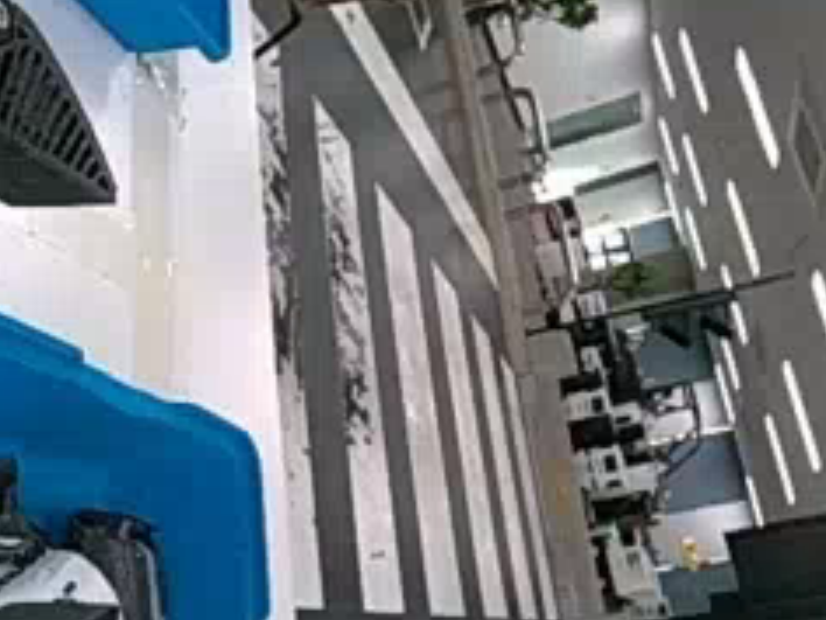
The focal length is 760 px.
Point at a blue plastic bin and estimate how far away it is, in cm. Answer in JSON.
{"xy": [159, 15], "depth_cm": 55.3}
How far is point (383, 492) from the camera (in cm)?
309.4
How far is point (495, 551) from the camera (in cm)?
474.4
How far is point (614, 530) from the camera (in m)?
9.12
